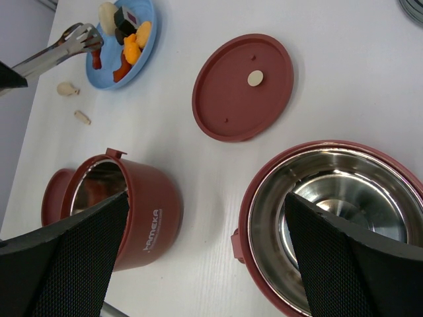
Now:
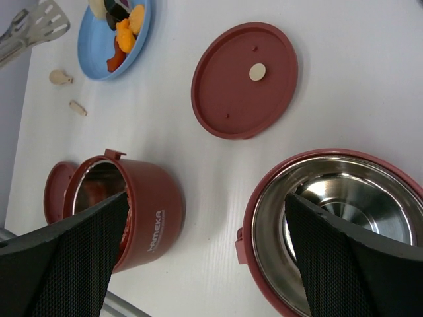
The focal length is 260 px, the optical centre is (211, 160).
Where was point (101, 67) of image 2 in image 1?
[107, 78]
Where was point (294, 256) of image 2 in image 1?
[292, 256]
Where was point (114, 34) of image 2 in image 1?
[122, 47]
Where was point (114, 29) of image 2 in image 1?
[122, 43]
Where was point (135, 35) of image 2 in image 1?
[141, 48]
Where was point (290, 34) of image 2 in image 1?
[286, 43]
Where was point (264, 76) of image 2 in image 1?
[261, 81]
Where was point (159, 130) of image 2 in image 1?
[160, 136]
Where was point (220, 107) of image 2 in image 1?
[219, 112]
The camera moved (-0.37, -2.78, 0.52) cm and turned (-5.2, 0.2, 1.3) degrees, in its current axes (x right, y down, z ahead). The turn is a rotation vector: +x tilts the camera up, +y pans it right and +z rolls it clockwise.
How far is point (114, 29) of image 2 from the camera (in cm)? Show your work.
Same point in image 1: (122, 43)
Lens distortion: small
With the camera's turn undone = (122, 43) rotated by (5.2, -0.2, -1.3) degrees = (114, 15)
Parallax in y = 15 - 29 = -14 px
Pixels from centre = 15 - 160 = -145 px
Depth = (focal length * move down - pixels from centre * move ahead) / parallax = (260 * (-2.78) - (-145) * 0.52) / (-14) = (-722.8 - (-75.4)) / (-14) = -647.4 / (-14) = 46.2 cm
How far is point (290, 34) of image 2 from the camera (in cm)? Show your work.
Same point in image 1: (286, 43)
Lens distortion: small
With the camera's turn undone = (286, 43) rotated by (5.2, -0.2, -1.3) degrees = (285, 12)
Parallax in y = 12 - 34 = -22 px
Pixels from centre = 12 - 160 = -148 px
Depth = (focal length * move down - pixels from centre * move ahead) / parallax = (260 * (-2.78) - (-148) * 0.52) / (-22) = (-722.8 - (-76.96)) / (-22) = -645.84 / (-22) = 29.4 cm
